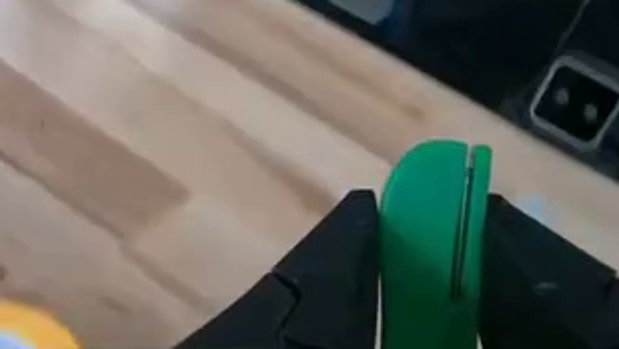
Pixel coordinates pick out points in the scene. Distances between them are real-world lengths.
The spot at pixel (219,49) lies at a distance from the spot at pixel (451,313) of about 31.3 cm.
The spot at pixel (285,17) lies at a distance from the spot at pixel (127,303) of about 24.4 cm.
The spot at pixel (129,333) lies at a distance from the spot at pixel (513,139) of about 24.4 cm.
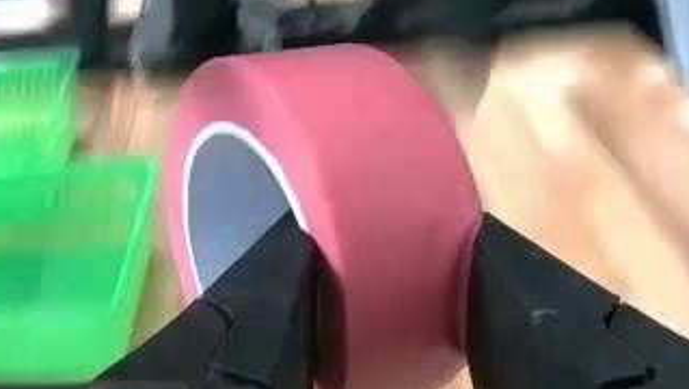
The spot at pixel (63,206) lies at a distance from the spot at pixel (443,169) of about 34.9 cm.
The spot at pixel (556,232) lies at a distance from the spot at pixel (1,240) of about 32.8 cm.
The spot at pixel (510,74) lies at a distance from the spot at pixel (605,299) of about 52.1 cm.
